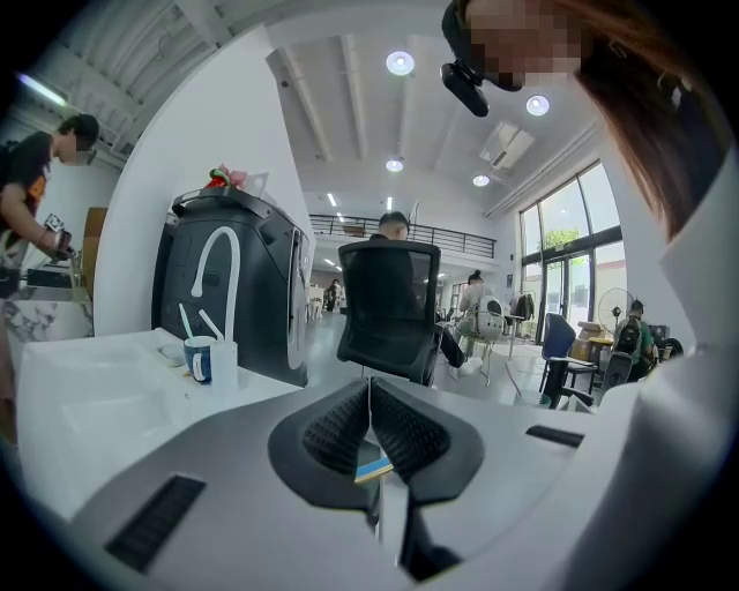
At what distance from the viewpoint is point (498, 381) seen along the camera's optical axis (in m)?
1.734

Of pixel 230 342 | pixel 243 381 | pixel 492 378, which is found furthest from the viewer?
pixel 492 378

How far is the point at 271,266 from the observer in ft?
2.238

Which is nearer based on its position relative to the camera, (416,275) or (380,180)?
(416,275)

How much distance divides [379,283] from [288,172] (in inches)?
123.12

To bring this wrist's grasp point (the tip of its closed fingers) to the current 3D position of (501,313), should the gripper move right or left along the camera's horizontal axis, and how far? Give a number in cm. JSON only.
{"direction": "right", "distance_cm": 140.3}

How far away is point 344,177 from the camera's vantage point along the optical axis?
20.057 feet

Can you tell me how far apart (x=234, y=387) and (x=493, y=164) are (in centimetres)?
623.2

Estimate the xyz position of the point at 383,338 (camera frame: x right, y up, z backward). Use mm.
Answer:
(80, -227, -855)

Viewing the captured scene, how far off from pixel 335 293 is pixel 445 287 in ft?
14.798

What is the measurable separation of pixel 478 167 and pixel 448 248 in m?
3.310

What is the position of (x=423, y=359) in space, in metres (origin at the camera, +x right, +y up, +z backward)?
(0.246, -0.295, -0.732)

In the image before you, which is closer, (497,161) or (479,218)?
(497,161)

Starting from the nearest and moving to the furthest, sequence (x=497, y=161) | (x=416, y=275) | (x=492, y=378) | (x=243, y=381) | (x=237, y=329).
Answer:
(x=243, y=381) → (x=237, y=329) → (x=416, y=275) → (x=492, y=378) → (x=497, y=161)

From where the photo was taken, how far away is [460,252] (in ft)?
19.627

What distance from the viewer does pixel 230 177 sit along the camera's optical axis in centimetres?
50.1

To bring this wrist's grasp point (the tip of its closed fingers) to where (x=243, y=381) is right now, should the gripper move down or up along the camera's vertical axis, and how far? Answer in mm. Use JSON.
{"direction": "down", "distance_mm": 153}

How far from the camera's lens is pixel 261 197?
1560 mm

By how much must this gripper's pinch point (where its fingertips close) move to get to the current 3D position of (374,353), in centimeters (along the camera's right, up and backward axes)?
(2.5, -24.4, -72.2)

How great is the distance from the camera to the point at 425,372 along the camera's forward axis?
0.756m

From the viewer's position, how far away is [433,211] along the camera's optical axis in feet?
20.220

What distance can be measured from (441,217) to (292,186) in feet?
17.912

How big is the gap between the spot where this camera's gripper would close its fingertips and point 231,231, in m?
0.402

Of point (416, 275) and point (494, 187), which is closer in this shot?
point (416, 275)

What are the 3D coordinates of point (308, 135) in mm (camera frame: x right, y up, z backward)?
(-2029, 5450, -4643)

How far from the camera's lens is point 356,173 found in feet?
19.923

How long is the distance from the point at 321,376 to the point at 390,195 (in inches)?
262.81
